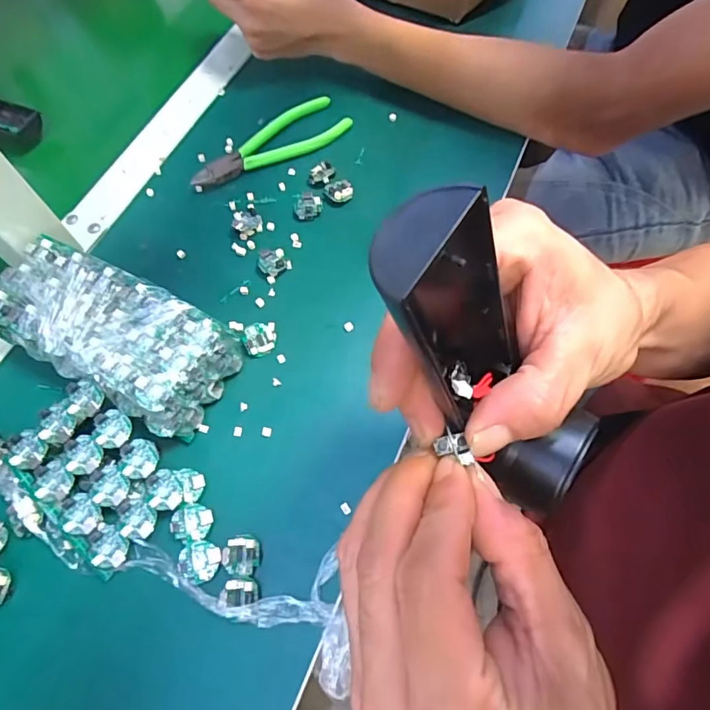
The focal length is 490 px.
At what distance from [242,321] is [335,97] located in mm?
249

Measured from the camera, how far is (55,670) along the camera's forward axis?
28.8cm

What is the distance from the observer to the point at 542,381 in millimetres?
173

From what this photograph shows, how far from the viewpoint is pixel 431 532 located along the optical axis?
6.04 inches

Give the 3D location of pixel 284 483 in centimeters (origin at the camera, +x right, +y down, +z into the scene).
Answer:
(-4.7, 8.5, 32.4)

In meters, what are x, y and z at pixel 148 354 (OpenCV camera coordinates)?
(-0.134, -0.001, 0.317)

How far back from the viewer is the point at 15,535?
309 mm

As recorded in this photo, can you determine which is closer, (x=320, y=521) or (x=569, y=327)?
(x=569, y=327)

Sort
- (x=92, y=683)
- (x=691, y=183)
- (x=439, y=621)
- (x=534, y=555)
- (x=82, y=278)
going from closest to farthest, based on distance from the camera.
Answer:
(x=439, y=621) < (x=534, y=555) < (x=92, y=683) < (x=82, y=278) < (x=691, y=183)

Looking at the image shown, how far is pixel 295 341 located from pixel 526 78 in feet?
0.932

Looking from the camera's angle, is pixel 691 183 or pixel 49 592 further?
pixel 691 183

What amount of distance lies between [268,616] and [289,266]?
0.248m

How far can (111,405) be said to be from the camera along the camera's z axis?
12.57 inches

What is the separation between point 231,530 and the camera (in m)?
0.310

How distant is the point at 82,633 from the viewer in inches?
11.77

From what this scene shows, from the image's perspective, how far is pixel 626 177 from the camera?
0.591 meters

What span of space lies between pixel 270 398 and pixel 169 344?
0.255ft

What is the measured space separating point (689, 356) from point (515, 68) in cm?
26.6

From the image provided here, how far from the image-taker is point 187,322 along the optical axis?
32.8 cm

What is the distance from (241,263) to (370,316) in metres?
0.115

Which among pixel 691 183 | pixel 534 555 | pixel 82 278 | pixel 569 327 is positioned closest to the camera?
pixel 534 555

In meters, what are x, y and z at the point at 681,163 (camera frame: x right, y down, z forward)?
(0.383, -0.224, 0.572)
